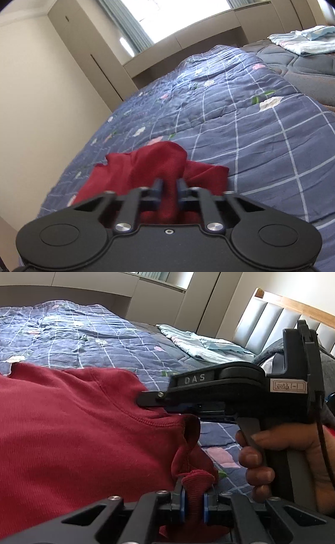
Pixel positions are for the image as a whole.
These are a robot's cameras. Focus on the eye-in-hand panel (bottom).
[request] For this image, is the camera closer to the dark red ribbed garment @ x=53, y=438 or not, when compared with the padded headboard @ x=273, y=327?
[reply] Yes.
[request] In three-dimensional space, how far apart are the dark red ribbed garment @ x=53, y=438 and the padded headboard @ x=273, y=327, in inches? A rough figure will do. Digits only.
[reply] 64
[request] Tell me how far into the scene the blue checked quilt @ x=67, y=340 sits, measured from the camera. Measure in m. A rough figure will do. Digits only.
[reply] 0.51
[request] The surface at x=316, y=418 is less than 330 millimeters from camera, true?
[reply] Yes.
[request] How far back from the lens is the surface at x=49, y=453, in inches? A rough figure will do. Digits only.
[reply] 6
